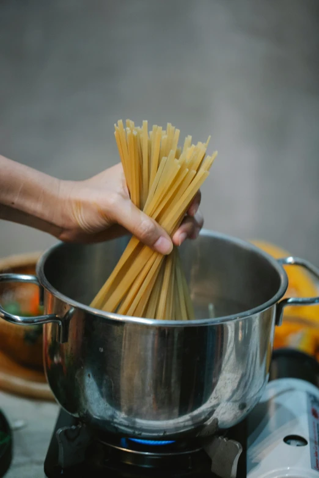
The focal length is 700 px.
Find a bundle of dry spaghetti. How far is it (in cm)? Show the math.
Position in the image: (166, 206)
Edge pixels: (146, 317), (168, 123)
Apparent size = sqrt((168 - 146)**2 + (317 - 123)**2) = 195 px
Real size ~ 19.7 cm
Distance = focal length * real size / apparent size = 700 * 19.7 / 195 = 70.7 cm
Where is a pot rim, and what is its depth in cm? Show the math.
Position in the image: (173, 322)
Edge pixels: (43, 287), (287, 287)
Apparent size = 287 - 43 = 244 px
Real size ~ 22.6 cm
Distance = focal length * real size / apparent size = 700 * 22.6 / 244 = 64.8 cm
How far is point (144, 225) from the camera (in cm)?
67.0
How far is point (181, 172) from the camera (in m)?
0.678
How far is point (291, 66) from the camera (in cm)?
95.2
